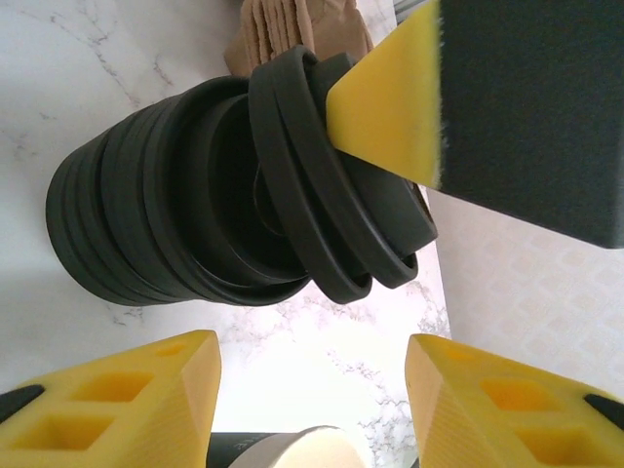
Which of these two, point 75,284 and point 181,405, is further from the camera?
point 75,284

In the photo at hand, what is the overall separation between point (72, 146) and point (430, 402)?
18.7cm

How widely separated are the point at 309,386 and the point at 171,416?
9.68 inches

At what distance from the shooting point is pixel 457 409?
6.3 centimetres

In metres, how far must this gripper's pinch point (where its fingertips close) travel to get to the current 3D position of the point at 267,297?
0.04

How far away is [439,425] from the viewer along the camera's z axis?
0.236ft

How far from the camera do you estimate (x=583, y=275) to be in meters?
0.58

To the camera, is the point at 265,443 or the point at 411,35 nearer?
the point at 411,35

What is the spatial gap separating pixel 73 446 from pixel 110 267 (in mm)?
97

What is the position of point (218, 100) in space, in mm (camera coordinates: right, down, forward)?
(-31, -45, 129)

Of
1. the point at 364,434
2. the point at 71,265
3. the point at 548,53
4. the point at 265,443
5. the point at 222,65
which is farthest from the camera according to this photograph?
the point at 364,434

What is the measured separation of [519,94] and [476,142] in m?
0.01

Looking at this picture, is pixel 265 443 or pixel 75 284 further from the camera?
pixel 75 284

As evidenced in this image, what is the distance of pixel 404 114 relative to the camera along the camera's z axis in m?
0.08

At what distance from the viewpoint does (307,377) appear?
0.29 m

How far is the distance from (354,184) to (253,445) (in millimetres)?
86

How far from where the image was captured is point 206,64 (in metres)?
0.26

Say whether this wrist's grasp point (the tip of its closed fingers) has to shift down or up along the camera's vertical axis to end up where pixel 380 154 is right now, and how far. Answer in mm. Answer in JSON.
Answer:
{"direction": "up", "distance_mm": 47}

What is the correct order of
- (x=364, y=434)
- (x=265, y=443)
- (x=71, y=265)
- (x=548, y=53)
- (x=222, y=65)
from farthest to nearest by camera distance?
(x=364, y=434)
(x=222, y=65)
(x=71, y=265)
(x=265, y=443)
(x=548, y=53)

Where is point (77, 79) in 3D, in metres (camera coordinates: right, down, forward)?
(-0.115, -0.075, 0.187)

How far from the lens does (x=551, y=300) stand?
1.983ft

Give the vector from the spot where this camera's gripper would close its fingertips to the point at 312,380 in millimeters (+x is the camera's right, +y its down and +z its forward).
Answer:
(0, 87, 203)

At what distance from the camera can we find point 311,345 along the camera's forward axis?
1.001 feet

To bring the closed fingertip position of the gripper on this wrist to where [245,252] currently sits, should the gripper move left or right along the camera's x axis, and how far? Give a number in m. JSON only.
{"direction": "left", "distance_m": 0.021}

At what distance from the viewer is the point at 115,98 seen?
0.661 feet

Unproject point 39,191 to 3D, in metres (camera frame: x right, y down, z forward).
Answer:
(-0.118, -0.018, 0.164)

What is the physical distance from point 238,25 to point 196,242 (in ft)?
0.81
